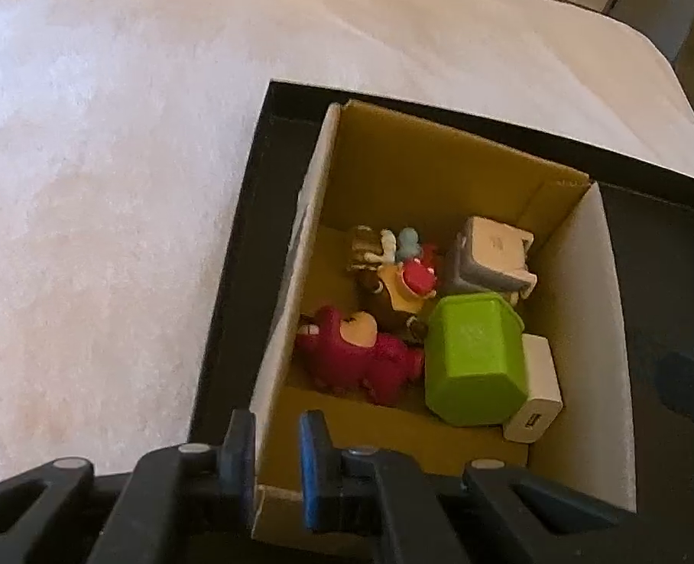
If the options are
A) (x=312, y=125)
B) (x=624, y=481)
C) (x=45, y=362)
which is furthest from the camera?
(x=312, y=125)

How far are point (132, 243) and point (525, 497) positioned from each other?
283 mm

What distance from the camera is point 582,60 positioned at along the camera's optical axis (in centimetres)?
53.3

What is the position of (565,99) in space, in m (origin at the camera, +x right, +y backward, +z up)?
(0.208, -0.488, 0.169)

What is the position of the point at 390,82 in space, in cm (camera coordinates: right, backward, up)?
(3.8, -45.4, 16.6)

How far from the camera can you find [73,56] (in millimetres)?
407

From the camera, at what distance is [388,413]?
0.278 m

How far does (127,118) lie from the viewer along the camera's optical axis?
376 millimetres

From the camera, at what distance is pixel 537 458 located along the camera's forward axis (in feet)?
0.892

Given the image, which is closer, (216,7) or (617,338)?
(617,338)

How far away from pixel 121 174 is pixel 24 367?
14.4cm

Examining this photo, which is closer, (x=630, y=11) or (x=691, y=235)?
(x=691, y=235)

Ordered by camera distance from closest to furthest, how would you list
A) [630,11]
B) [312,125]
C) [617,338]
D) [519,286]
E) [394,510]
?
[394,510]
[617,338]
[519,286]
[312,125]
[630,11]

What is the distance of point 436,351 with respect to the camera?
0.887 ft

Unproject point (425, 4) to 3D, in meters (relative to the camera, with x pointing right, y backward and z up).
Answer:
(0.087, -0.536, 0.284)

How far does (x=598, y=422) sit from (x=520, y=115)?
31.2cm

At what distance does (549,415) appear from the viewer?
263 mm

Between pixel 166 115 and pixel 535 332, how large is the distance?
0.288 metres

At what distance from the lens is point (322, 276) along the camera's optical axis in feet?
1.042

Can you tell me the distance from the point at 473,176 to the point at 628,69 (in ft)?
1.273

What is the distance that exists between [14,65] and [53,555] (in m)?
0.458

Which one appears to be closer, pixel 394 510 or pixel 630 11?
pixel 394 510

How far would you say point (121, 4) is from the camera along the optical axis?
0.457 m
